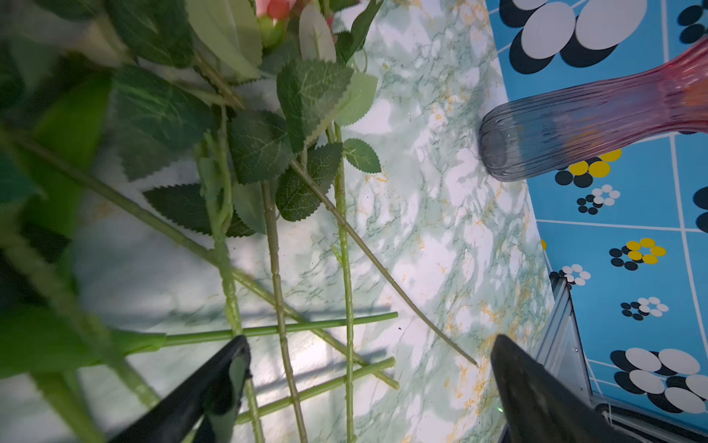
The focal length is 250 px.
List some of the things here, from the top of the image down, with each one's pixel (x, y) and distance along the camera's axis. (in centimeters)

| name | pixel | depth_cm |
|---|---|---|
| artificial flower stem | [105, 27] | 9.3 |
| artificial flower stem | [225, 89] | 11.2 |
| pink glass vase | [529, 137] | 31.3 |
| artificial flower stem | [214, 173] | 12.2 |
| artificial flower stem | [339, 184] | 17.3 |
| artificial flower stem | [269, 206] | 15.1 |
| artificial flower stem | [181, 339] | 12.3 |
| artificial flower stem | [72, 380] | 10.5 |
| artificial flower stem | [273, 407] | 15.2 |

